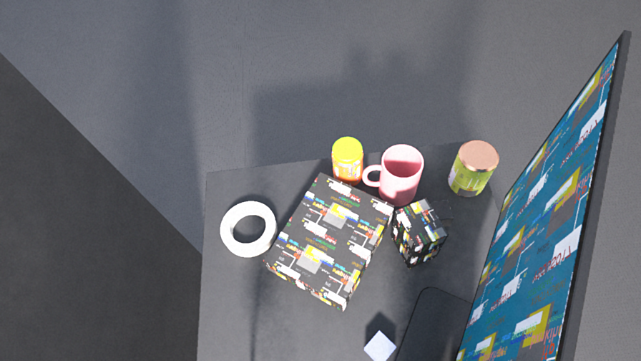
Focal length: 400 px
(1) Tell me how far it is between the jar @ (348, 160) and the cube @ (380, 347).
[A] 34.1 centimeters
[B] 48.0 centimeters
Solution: A
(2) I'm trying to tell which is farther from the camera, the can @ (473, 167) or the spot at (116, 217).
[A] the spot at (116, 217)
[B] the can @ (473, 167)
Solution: A
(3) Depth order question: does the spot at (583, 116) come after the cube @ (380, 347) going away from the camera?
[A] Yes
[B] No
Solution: B
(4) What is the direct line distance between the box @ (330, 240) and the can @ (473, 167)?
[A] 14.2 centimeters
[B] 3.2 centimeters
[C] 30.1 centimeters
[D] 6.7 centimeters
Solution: C
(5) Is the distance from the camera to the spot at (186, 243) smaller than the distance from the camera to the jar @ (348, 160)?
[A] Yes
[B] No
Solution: B
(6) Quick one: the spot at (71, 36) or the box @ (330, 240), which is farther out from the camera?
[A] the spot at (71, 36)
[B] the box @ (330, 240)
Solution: A
